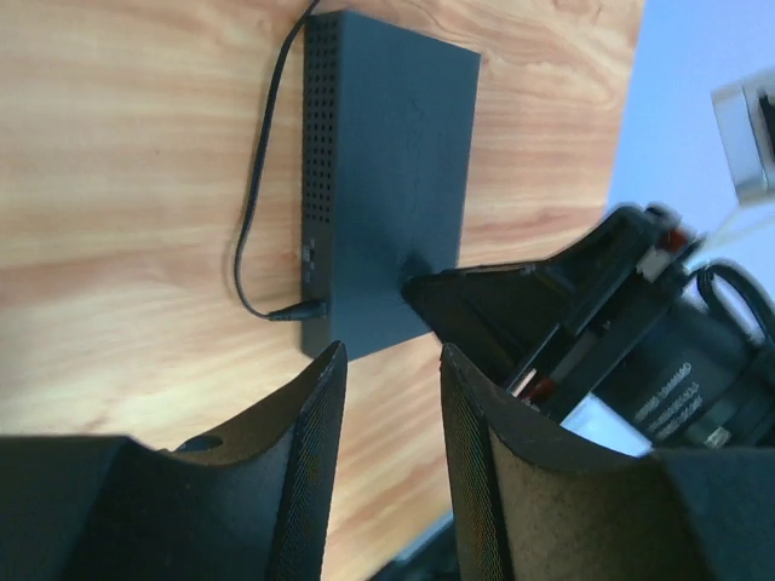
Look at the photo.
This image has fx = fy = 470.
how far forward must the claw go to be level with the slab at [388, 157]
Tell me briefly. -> The approach depth from the fingertips to the slab at [388, 157] is about 4.5 in.
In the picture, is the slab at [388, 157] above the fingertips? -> Yes.
